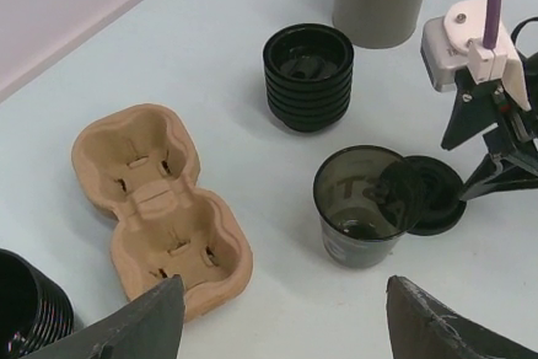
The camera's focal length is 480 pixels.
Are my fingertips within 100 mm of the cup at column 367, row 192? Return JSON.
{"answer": false}
